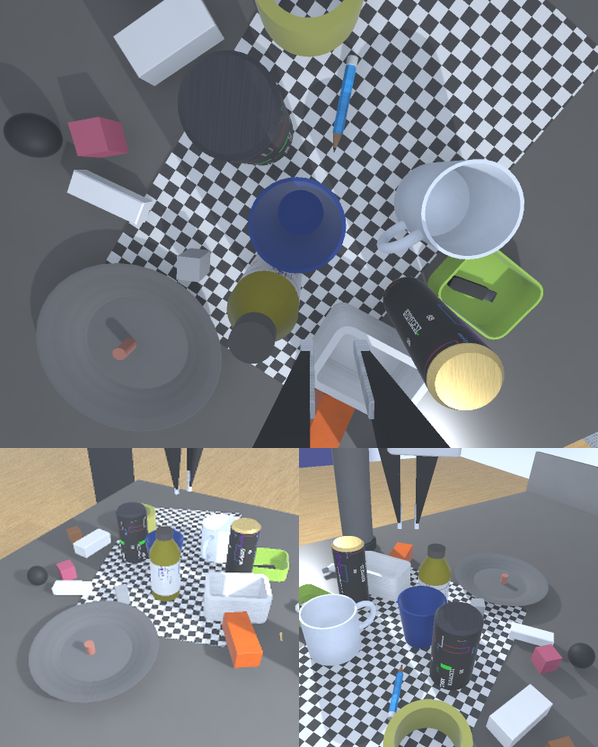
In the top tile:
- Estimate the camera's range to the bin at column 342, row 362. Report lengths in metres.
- roughly 0.337 metres
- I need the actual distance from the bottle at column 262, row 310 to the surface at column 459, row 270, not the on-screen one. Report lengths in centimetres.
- roughly 23.6 centimetres
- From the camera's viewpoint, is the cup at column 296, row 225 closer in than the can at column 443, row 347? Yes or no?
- no
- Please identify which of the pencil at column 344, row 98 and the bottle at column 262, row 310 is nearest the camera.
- the bottle
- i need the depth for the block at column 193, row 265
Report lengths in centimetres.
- roughly 29.3 centimetres
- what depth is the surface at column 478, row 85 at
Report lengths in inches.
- roughly 11.0 inches
